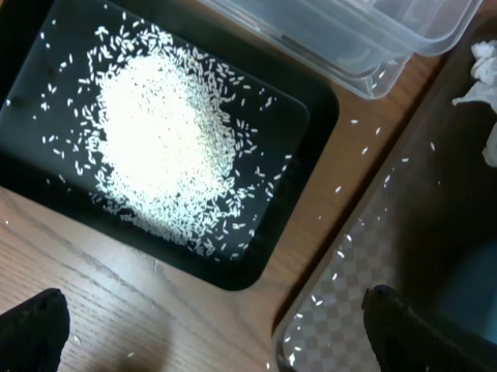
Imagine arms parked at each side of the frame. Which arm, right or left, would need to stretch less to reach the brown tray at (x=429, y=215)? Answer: right
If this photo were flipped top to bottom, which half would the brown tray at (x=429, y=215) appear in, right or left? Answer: right
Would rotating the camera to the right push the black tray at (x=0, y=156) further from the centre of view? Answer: yes
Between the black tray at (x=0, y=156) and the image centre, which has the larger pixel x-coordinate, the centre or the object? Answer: the centre
